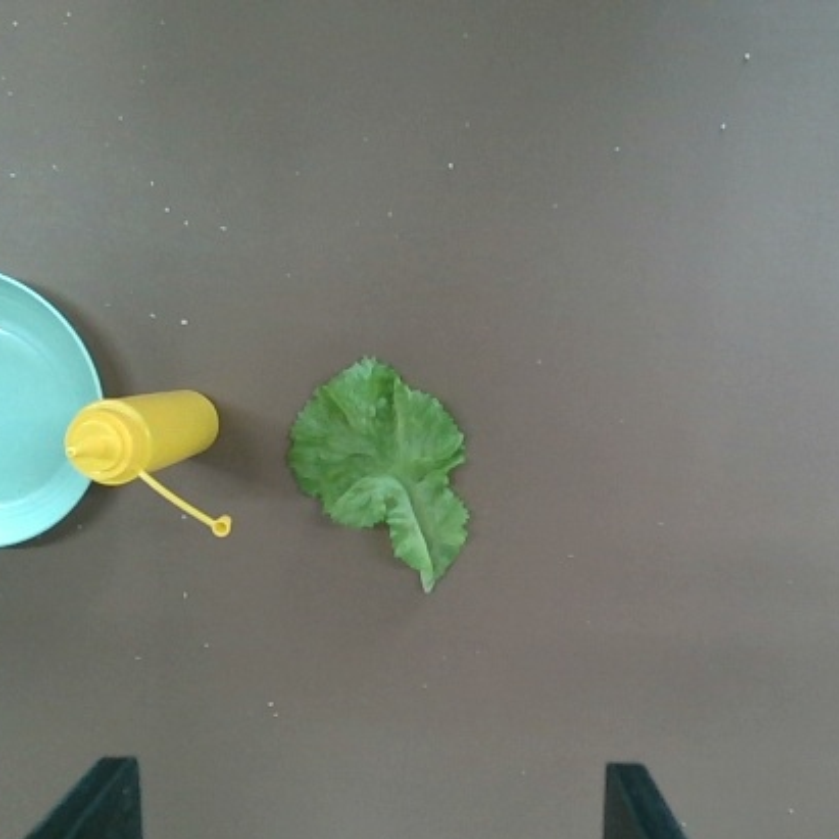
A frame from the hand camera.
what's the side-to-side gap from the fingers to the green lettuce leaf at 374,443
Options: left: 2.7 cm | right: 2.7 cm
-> left: 2.7 cm
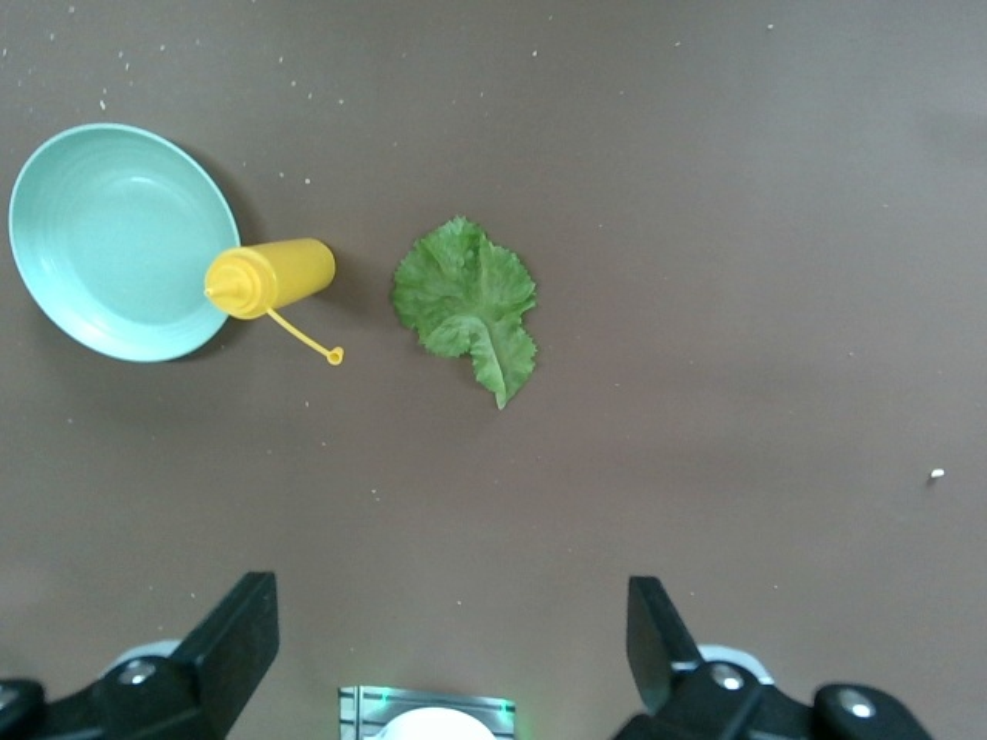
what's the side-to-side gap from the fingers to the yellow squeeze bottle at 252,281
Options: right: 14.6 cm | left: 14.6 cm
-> left: 14.6 cm
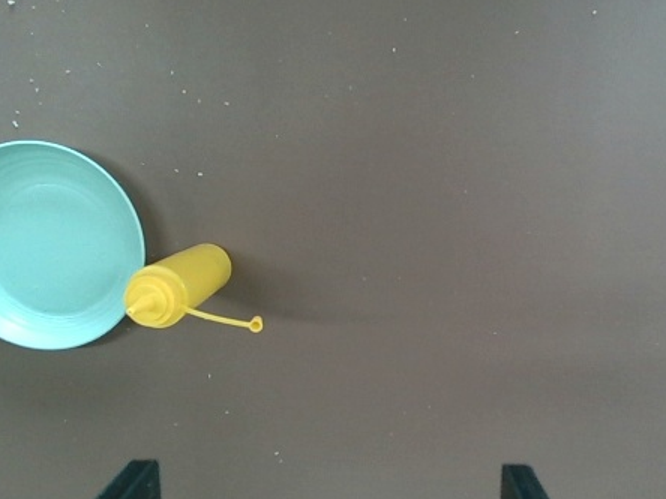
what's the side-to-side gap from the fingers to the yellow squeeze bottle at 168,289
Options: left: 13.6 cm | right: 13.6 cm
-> left: 13.6 cm
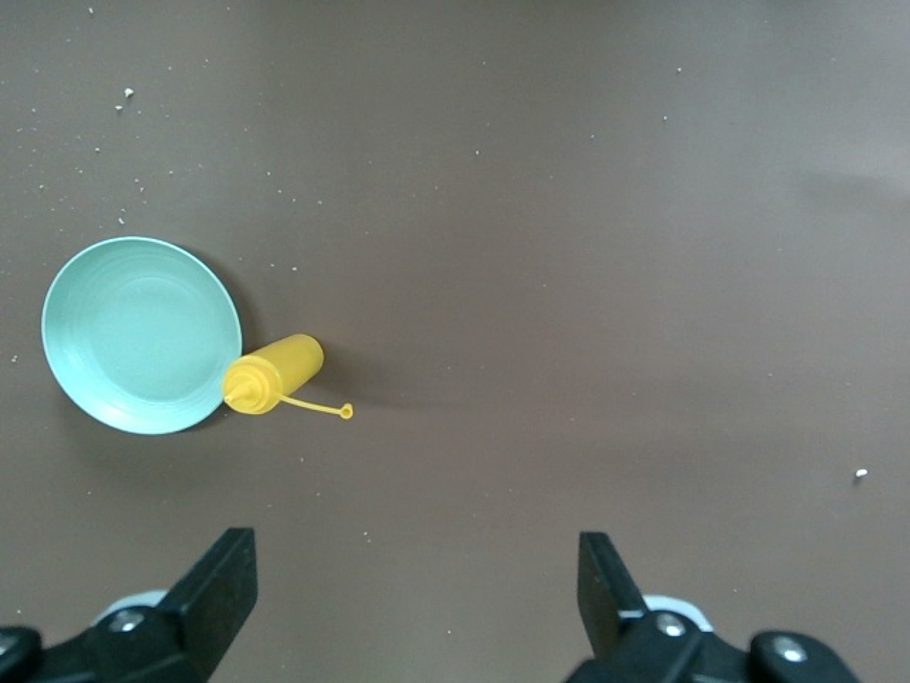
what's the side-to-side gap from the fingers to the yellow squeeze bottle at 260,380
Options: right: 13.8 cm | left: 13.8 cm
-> left: 13.8 cm
